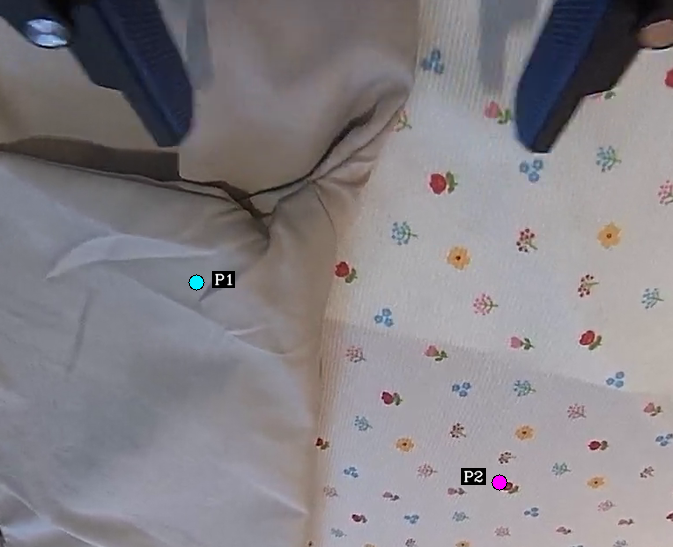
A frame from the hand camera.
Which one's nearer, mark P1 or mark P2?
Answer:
Mark P1 is closer to the camera.
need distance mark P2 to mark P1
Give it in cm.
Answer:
~14.2 cm
